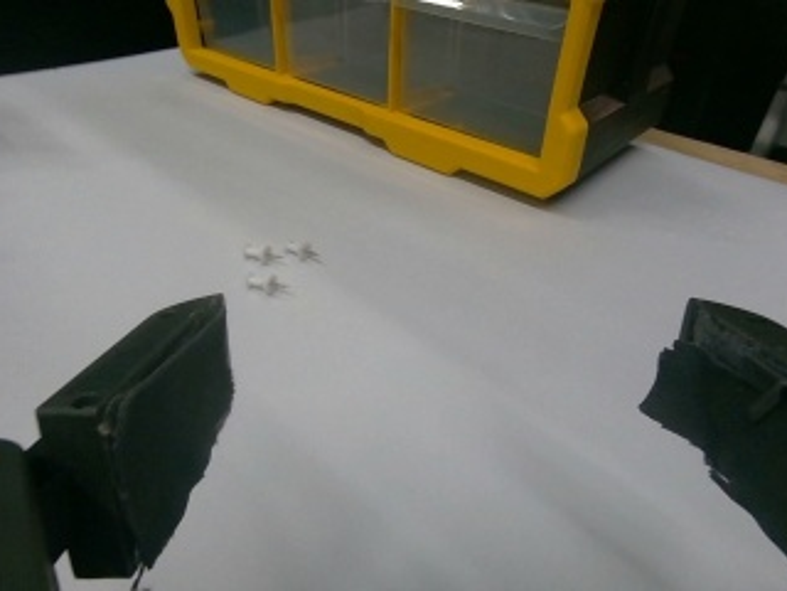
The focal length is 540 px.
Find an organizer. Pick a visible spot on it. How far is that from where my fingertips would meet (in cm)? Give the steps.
Where the fingertips would meet: pixel (437, 325), depth ≈ 11.2 cm
Organizer: pixel (502, 92), depth ≈ 30.6 cm
Forward = object depth - fingertip depth = 30.6 - 11.2 = 19.4 cm
Right of the fingertips ≈ 5.3 cm
Down from the fingertips ≈ -12.2 cm
Total distance = sqrt(forward^2 + right^2 + down^2) = sqrt(19.4^2 + 5.3^2 + (-12.2)^2) = 23.5 cm
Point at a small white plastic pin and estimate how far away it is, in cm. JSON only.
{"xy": [298, 249], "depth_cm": 27.3}
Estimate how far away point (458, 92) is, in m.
0.326
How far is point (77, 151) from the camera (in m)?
0.367
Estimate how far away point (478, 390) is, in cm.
20.1
